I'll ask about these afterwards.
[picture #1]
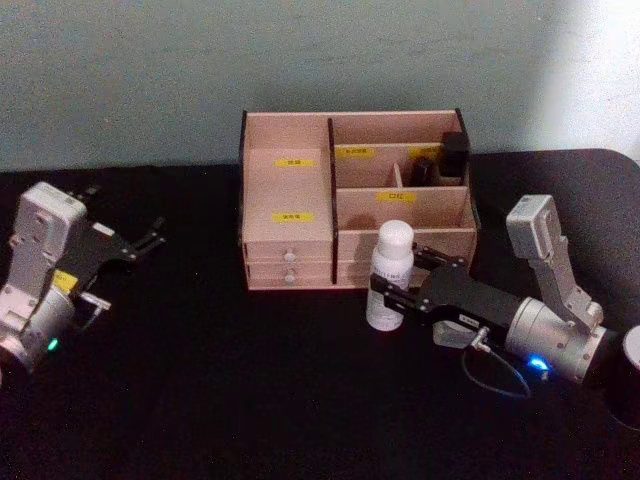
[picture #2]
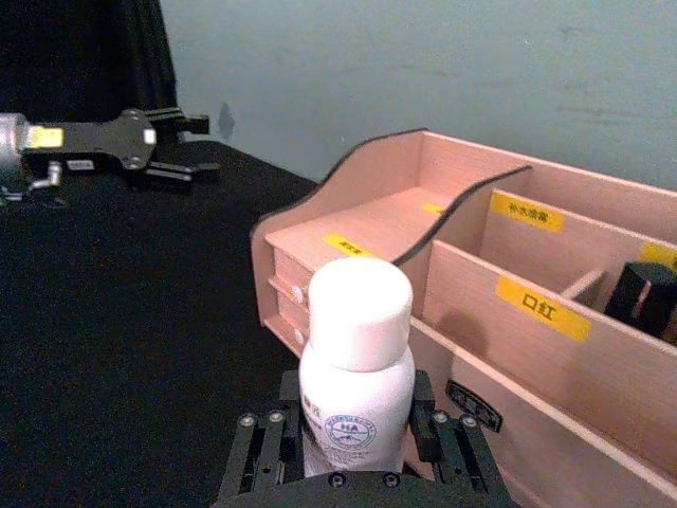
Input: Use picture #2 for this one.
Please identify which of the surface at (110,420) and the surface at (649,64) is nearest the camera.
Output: the surface at (110,420)
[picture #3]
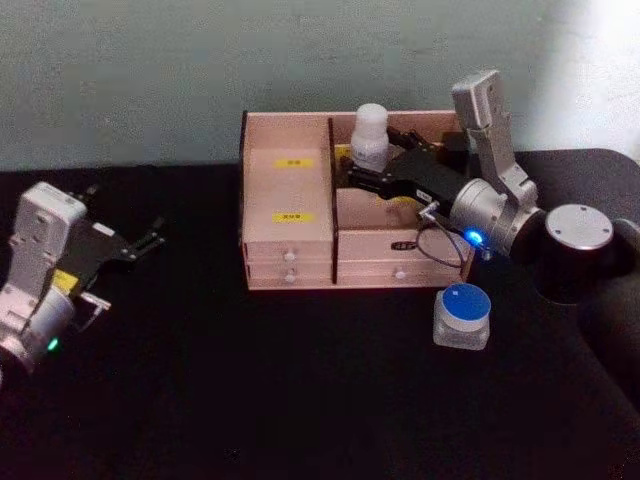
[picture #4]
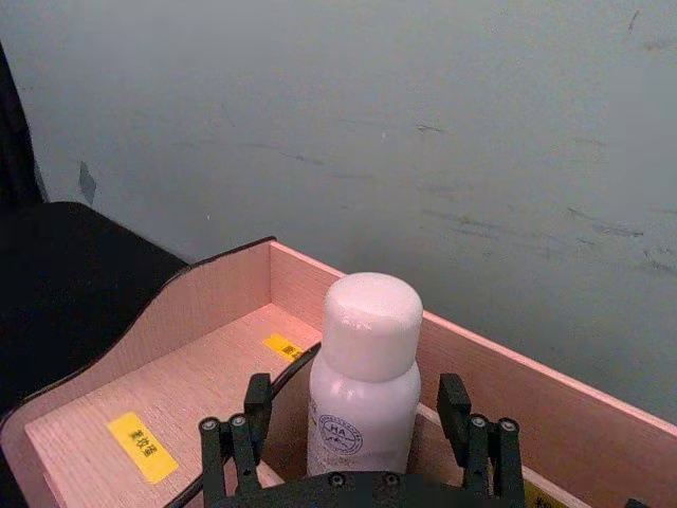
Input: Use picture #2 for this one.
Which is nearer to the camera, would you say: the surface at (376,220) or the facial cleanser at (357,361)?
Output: the facial cleanser at (357,361)
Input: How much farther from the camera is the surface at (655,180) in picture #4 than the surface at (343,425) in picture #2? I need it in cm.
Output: 9.0 cm
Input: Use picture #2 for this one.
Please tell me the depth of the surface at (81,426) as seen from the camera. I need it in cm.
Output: approximately 26.0 cm
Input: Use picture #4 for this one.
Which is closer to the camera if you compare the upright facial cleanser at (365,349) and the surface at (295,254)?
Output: the upright facial cleanser at (365,349)
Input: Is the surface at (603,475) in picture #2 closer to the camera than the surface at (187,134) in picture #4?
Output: yes
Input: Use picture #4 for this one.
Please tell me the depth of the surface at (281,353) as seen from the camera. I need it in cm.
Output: approximately 28.1 cm
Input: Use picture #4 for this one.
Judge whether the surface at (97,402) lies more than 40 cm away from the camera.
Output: no
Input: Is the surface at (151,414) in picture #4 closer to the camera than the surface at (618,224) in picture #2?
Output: yes
